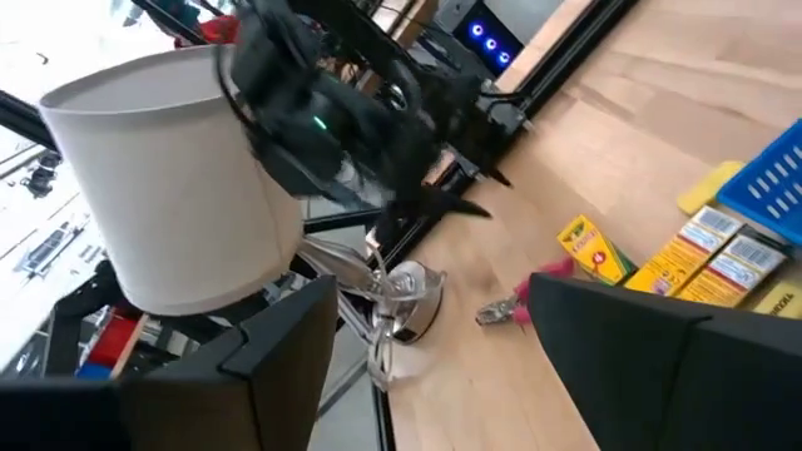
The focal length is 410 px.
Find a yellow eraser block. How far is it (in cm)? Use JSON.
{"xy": [699, 196], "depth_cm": 36.2}
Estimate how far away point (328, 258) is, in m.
0.57
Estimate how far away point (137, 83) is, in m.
0.45
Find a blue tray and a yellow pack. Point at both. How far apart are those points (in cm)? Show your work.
Blue tray: pixel (761, 193), depth ≈ 29.2 cm
Yellow pack: pixel (592, 249), depth ≈ 41.8 cm
Gap in the image plane ≈ 8.0 cm
Depth gap = 41.8 - 29.2 = 12.6 cm
Distance = √(gap in the image plane² + depth gap²) = √(8.0² + 12.6²) = 14.9 cm
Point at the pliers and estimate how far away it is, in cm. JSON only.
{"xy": [508, 308], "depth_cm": 46.9}
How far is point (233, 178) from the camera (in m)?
0.40
